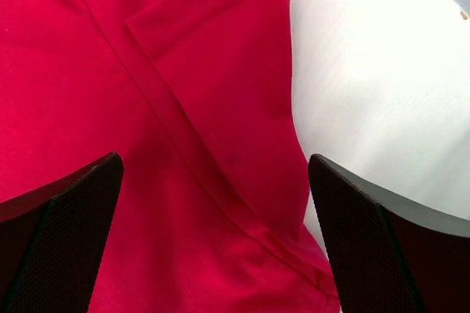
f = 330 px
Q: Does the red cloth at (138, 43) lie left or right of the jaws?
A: left
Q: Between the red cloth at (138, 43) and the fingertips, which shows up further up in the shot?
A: the red cloth at (138, 43)
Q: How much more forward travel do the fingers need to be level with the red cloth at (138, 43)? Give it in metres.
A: 0.05
